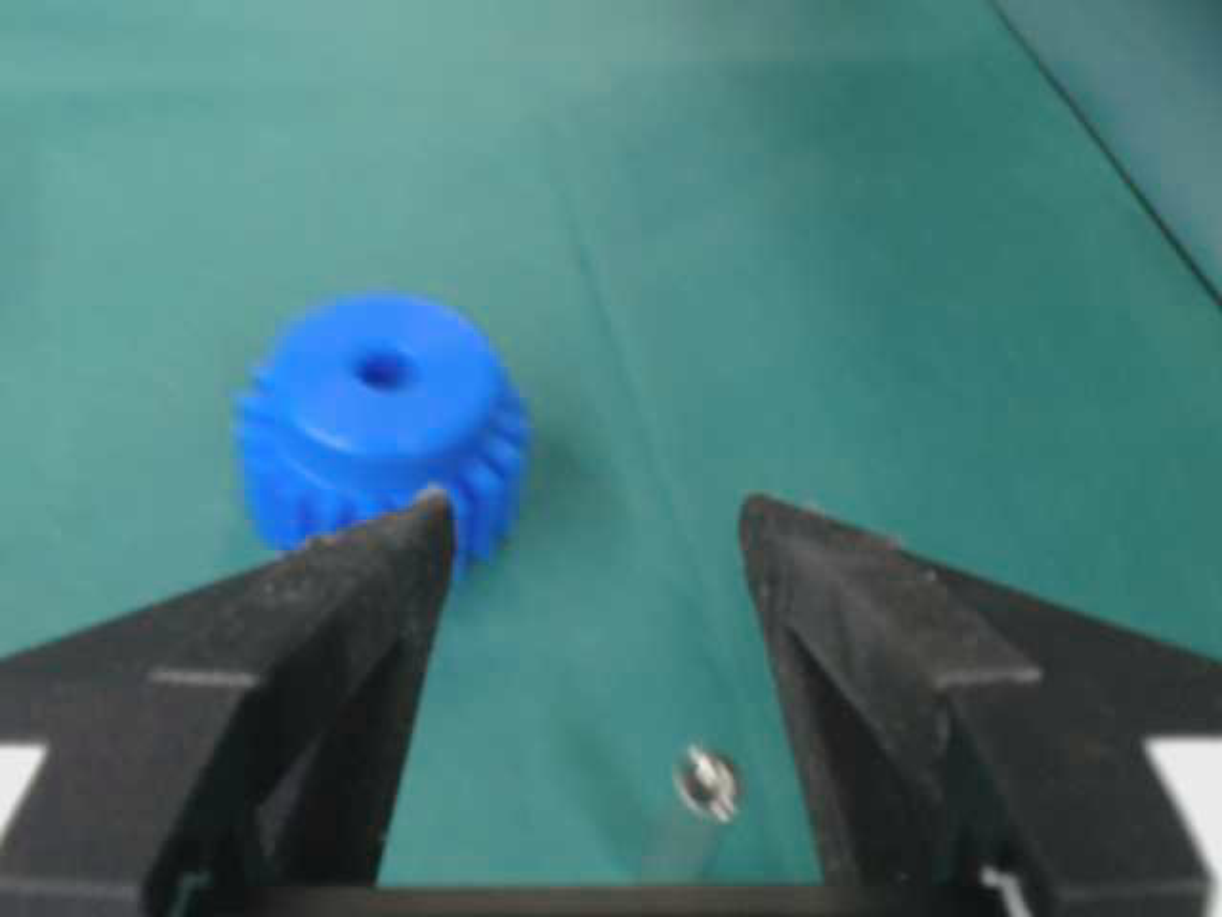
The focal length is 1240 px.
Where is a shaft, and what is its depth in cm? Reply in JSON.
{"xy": [707, 784], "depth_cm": 25.1}
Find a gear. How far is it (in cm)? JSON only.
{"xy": [382, 430], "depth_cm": 26.1}
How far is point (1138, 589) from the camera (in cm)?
31.3
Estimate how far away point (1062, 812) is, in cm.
7.8
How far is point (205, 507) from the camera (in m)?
0.294
